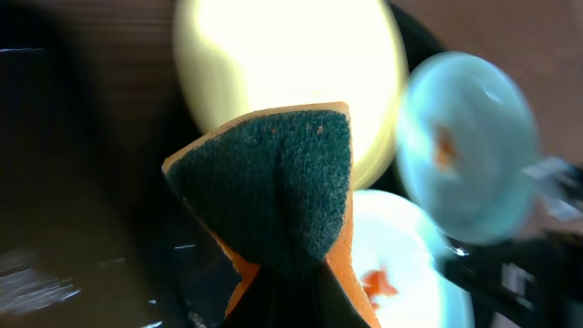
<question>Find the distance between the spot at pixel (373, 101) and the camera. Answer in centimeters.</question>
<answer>25.6 cm.</answer>
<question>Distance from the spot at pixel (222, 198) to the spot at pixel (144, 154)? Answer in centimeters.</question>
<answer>12.0 cm.</answer>
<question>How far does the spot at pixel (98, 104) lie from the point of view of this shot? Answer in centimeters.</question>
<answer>16.6 cm.</answer>
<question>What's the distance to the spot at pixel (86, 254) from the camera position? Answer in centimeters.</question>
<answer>15.2 cm.</answer>
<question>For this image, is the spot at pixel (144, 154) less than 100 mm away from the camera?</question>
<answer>No.</answer>
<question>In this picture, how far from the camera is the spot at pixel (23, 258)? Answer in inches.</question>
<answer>5.5 in.</answer>
